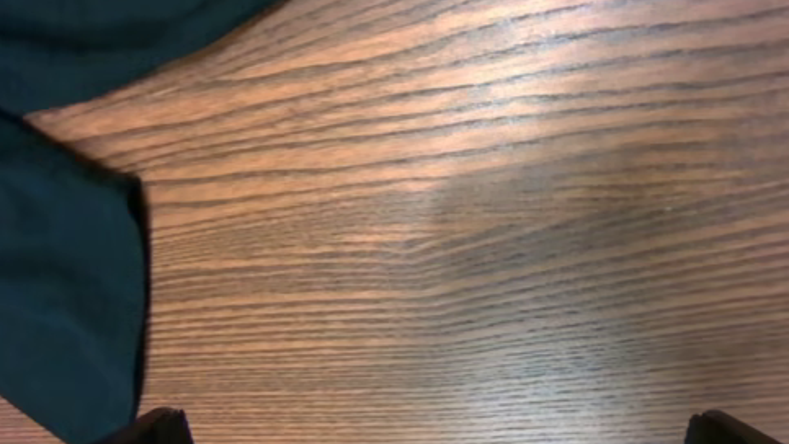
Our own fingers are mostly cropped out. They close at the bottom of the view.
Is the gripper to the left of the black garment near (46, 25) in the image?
no
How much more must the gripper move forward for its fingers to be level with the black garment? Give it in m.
0.154
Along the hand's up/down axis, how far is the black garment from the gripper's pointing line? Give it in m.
up by 0.064
